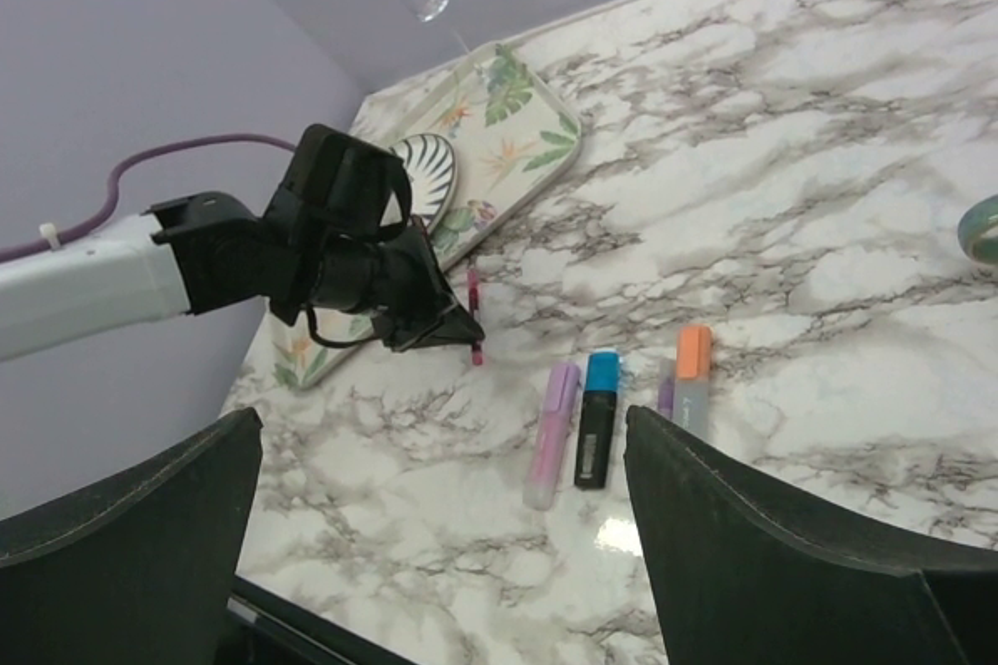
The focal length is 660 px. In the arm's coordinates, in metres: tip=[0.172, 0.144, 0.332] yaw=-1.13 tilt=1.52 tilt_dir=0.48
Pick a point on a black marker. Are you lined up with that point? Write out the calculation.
Black marker: pixel (601, 377)
Spot straight below the gripper: (801, 652)
Offset right in the image ≈ -0.082 m
Offset up in the image ≈ 0.202 m
Image right, in the arm's axes = (cos(yaw), sin(yaw)) = (cos(-1.13), sin(-1.13)) = (0.427, -0.904)
Image up, in the arm's axes = (-sin(yaw), cos(yaw)) = (0.904, 0.427)
Move = offset right × image right + offset up × image up = -0.082 × (0.427, -0.904) + 0.202 × (0.904, 0.427) = (0.148, 0.160) m
New position = tip + move = (0.172, 0.144) + (0.148, 0.160) = (0.320, 0.304) m
Distance to move = √(0.148² + 0.160²) = 0.218 m
Lined up (within 0.02 m)? 0.218 ≥ 0.02, so no
